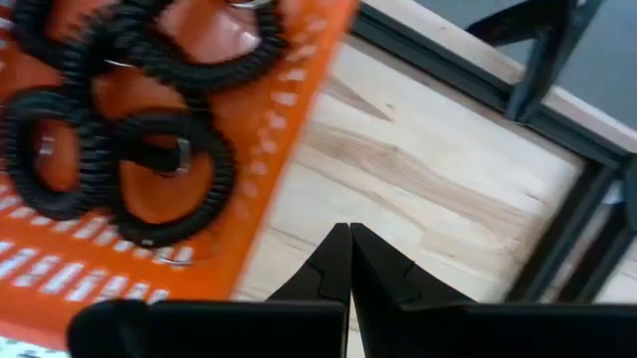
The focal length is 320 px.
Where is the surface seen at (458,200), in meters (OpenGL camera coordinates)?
(0.132, -0.019, -0.303)

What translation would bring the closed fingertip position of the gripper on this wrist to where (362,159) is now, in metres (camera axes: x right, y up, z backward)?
(0.029, 0.037, -0.175)

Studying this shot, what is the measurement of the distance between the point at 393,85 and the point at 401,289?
0.781 ft

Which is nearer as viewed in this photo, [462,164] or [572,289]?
[462,164]

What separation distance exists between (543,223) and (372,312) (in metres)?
0.325

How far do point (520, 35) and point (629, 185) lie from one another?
176 mm

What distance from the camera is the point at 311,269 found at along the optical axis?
0.071 meters

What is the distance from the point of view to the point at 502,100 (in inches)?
10.59

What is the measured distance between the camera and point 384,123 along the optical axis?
0.915 ft

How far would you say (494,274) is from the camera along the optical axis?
32.7 centimetres

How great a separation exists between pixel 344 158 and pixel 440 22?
13.5 centimetres

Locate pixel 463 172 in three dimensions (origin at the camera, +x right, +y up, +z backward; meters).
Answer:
(0.134, 0.007, -0.297)

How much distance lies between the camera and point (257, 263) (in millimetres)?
296

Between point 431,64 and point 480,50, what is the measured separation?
1.92 inches

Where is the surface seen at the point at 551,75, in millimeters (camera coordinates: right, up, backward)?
(174, 78, -237)

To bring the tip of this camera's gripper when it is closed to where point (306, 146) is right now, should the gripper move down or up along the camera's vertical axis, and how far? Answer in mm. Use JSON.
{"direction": "up", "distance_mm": 47}

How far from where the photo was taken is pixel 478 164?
0.296 meters

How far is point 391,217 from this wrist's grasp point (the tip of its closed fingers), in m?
0.200

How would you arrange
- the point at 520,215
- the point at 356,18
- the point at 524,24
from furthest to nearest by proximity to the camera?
the point at 520,215 → the point at 524,24 → the point at 356,18

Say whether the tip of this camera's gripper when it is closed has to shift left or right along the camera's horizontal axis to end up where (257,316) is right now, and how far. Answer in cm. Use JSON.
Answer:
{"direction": "left", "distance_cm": 1.7}

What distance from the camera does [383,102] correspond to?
10.82 inches

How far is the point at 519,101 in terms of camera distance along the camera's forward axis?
26.1 centimetres

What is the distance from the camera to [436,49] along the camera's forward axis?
9.93 inches

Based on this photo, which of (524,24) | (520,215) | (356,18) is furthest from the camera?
(520,215)

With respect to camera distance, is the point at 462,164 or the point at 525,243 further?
the point at 525,243

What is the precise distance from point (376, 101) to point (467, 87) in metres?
0.075

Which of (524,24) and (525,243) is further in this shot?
(525,243)
